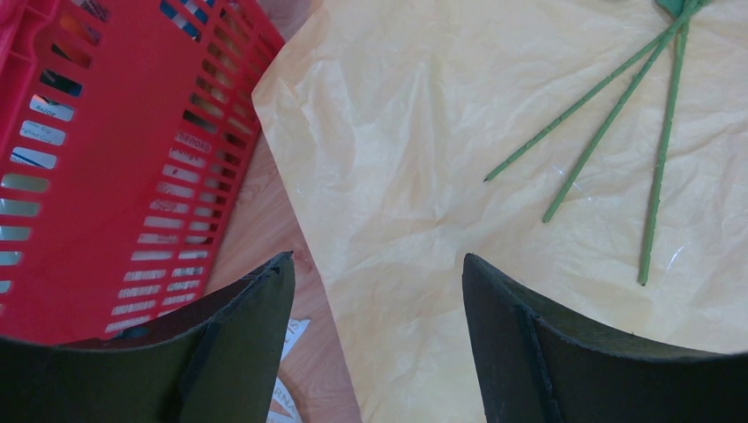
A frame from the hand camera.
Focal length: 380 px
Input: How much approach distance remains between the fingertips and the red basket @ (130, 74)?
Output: It's 15.3 cm.
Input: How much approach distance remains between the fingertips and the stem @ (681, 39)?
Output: It's 20.6 cm.
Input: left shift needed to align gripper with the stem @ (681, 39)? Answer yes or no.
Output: No.
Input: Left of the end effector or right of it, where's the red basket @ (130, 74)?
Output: Left.
